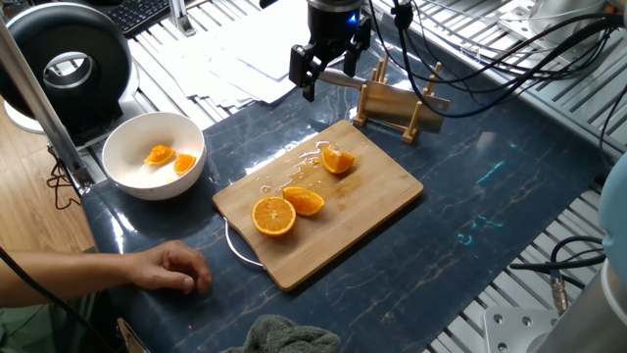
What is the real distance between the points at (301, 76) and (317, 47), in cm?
4.8
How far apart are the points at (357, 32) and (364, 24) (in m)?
0.03
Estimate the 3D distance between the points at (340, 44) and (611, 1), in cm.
37.6
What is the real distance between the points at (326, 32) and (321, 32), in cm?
0.7
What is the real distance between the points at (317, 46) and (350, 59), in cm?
10.4
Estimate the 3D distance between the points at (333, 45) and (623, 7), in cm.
37.7
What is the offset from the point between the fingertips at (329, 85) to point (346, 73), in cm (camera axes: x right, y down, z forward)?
2.9, -2.5, 1.9
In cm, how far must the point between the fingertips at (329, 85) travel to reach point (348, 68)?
4.5
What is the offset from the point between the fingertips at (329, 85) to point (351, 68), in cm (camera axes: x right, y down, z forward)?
3.6, -3.0, 0.2
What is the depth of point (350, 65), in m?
0.75
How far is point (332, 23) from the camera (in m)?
0.62
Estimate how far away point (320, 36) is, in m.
0.64
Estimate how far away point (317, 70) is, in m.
0.68
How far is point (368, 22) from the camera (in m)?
0.69
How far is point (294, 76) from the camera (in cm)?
68.1
